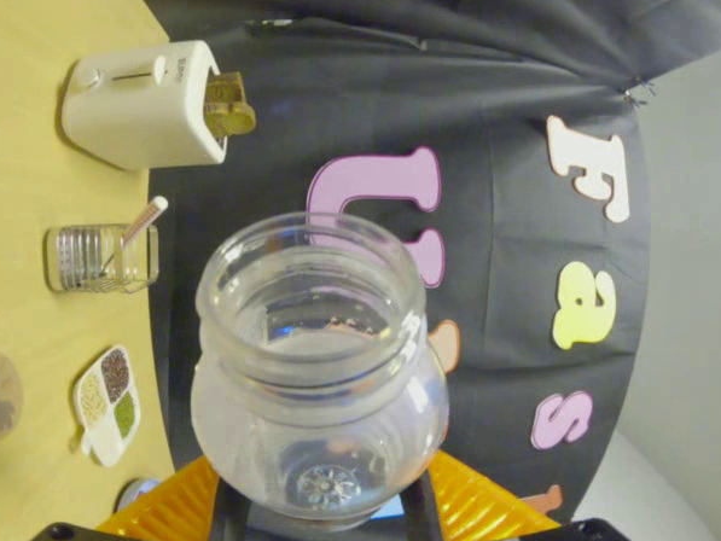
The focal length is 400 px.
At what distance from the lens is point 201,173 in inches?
31.34

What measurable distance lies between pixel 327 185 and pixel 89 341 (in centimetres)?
60.6

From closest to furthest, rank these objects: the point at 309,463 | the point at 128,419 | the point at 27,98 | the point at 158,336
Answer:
the point at 309,463 < the point at 27,98 < the point at 128,419 < the point at 158,336

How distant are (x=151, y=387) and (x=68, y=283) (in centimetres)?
33.8

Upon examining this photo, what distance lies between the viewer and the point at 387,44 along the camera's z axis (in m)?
0.87

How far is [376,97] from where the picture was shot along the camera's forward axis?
875 millimetres

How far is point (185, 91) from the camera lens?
0.33m

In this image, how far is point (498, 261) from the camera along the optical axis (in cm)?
91.5

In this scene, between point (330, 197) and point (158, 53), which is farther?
point (330, 197)

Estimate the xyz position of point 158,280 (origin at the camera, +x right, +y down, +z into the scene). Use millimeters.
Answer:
(-424, 20, 761)

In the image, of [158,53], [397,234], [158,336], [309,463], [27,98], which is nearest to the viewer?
[309,463]

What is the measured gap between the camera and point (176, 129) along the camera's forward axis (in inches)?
14.43

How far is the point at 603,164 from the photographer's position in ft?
3.27

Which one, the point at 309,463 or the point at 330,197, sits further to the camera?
the point at 330,197

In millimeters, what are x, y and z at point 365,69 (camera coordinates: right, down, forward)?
(21, -574, 868)

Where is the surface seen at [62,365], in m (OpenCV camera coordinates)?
(-0.326, 0.115, 0.333)

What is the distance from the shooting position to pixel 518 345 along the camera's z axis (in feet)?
3.03

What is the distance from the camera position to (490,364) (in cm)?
90.7

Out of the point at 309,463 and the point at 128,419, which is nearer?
the point at 309,463

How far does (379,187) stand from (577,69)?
78.9 centimetres

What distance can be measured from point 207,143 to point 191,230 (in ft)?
1.33

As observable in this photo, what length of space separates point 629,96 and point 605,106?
0.494 ft

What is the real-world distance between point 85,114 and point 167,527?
1.404ft
